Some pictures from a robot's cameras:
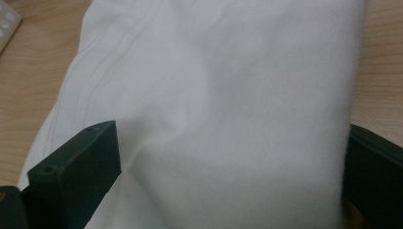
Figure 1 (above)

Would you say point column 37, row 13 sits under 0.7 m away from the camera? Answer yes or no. Yes.
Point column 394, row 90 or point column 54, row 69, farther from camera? Point column 54, row 69.
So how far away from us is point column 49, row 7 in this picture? 0.293 m.
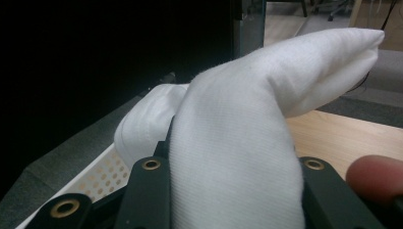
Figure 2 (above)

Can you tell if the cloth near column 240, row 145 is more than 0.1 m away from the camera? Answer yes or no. No.
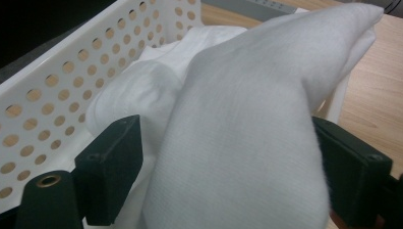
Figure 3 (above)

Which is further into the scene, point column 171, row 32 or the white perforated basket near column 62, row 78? Point column 171, row 32.
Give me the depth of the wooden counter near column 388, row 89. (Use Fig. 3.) 0.216 m.
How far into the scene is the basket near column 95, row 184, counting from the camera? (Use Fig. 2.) 0.290 m.
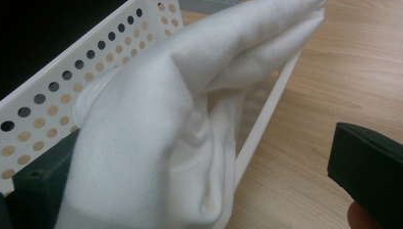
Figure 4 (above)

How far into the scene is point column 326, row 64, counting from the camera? 0.226 m.
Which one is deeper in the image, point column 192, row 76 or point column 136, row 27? Point column 136, row 27.
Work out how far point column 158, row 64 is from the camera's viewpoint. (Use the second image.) 1.488 m.
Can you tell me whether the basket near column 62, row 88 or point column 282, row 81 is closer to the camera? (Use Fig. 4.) Point column 282, row 81.
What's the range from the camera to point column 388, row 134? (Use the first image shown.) 0.094 m.
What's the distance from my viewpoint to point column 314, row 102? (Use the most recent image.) 0.202 m.
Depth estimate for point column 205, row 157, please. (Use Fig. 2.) 0.073 m.
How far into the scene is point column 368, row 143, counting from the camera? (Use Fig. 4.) 0.069 m.
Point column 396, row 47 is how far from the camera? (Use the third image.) 0.249 m.
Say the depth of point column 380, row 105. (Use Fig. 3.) 0.205 m.
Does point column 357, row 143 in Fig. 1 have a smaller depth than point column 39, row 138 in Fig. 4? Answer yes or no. Yes.
